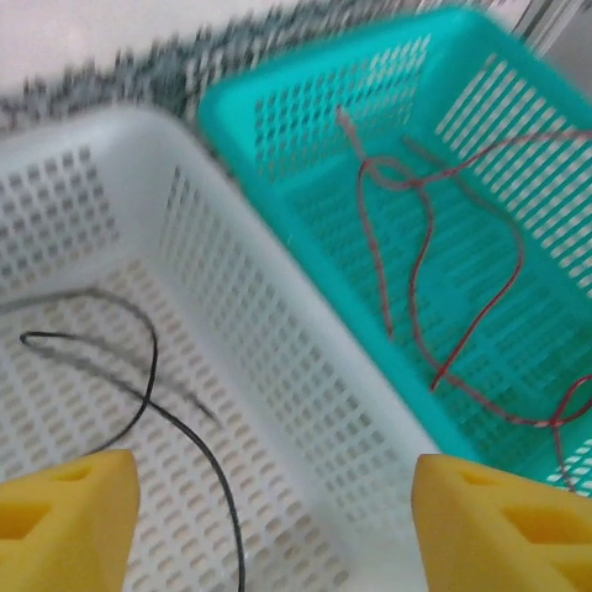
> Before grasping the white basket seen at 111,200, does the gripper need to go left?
yes
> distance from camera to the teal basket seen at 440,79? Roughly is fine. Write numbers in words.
sixteen inches
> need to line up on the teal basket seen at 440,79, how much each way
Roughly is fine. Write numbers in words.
right by six inches, up by two inches
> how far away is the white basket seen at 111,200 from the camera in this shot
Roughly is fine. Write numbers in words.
thirteen inches
